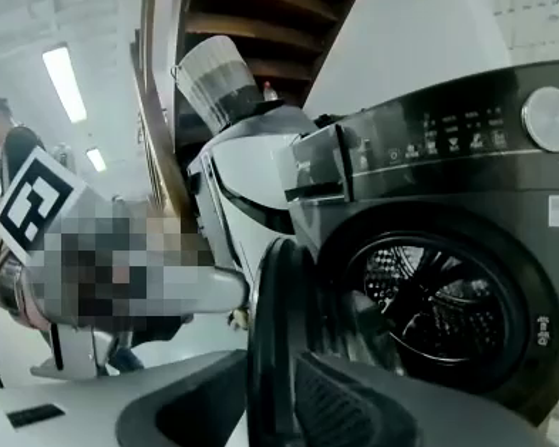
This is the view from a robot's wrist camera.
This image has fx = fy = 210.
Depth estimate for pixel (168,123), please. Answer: ~1516 mm
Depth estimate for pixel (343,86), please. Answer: ~1652 mm
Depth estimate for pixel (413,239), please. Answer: ~301 mm
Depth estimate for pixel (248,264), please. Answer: ~954 mm
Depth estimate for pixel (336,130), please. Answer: ~345 mm
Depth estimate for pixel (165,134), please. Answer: ~1563 mm
